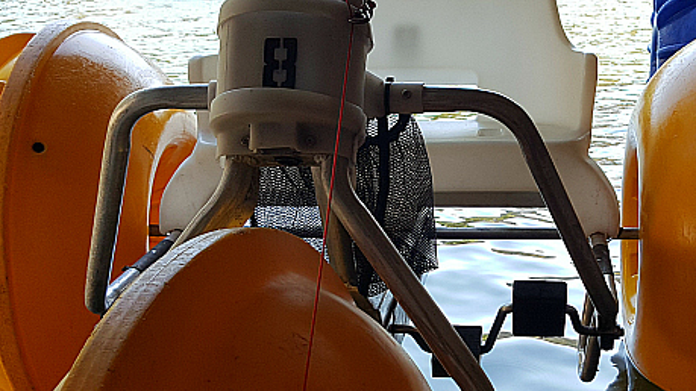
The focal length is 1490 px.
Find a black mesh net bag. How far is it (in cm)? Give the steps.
Position in the image: (375, 187)
Edges: (253, 212), (432, 191)
Span in pixels = sqrt((432 - 253)**2 + (212 - 191)**2) = 180 px
Actual span ~ 33.8 cm
Depth = focal length * actual span / span in pixels = 1490 * 33.8 / 180 = 279.8 cm
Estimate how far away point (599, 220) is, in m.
3.45
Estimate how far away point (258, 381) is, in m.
2.03
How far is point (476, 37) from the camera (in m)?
4.34
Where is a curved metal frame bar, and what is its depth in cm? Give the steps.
Position in the image: (546, 187)
Edges: (458, 87), (619, 335)
Span in pixels = sqrt((619 - 458)**2 + (335 - 87)**2) = 296 px
Actual span ~ 51.5 cm
Depth = focal length * actual span / span in pixels = 1490 * 51.5 / 296 = 259.2 cm
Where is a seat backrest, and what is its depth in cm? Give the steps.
Position in the image: (476, 41)
Edges: (191, 59), (595, 62)
Span in pixels = sqrt((595 - 191)**2 + (62 - 59)**2) = 404 px
Actual span ~ 116.5 cm
Depth = focal length * actual span / span in pixels = 1490 * 116.5 / 404 = 429.7 cm
